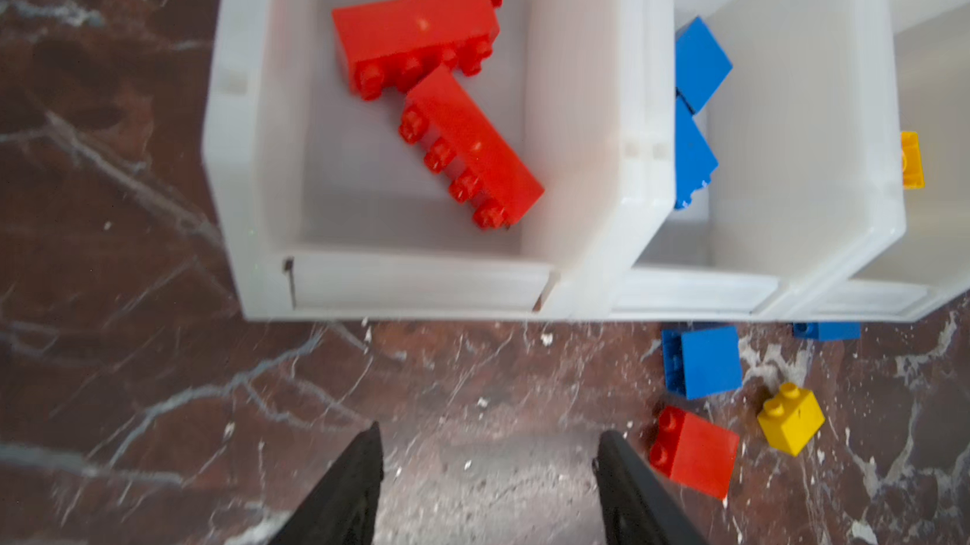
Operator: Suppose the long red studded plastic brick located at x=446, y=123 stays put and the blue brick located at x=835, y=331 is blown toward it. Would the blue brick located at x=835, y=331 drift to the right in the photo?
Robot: No.
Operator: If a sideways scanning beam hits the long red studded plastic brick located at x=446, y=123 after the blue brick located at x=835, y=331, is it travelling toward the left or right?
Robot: Left.
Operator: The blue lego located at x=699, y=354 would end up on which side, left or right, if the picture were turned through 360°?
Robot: Right.
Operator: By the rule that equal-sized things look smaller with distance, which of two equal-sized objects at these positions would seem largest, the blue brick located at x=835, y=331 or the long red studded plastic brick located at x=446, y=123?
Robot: The long red studded plastic brick.
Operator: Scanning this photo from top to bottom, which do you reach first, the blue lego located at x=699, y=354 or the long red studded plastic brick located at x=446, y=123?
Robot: The long red studded plastic brick.
